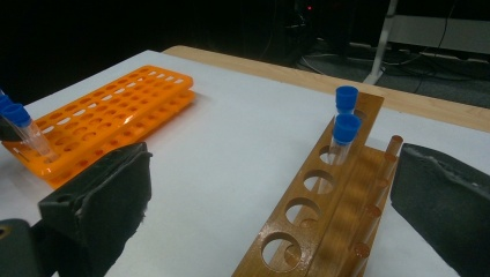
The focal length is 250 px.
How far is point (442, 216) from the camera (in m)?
0.068
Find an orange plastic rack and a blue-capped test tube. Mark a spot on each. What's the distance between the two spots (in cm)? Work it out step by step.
Orange plastic rack: at (111, 118), depth ≈ 33.7 cm
Blue-capped test tube: at (348, 121), depth ≈ 16.8 cm
Difference across the image ≈ 24.9 cm
Depth difference = 33.7 - 16.8 = 16.9 cm
Total distance = √(difference across the image² + depth difference²) = √(24.9² + 16.9²) = 30.1 cm
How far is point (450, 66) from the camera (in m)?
1.648
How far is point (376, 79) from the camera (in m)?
1.580
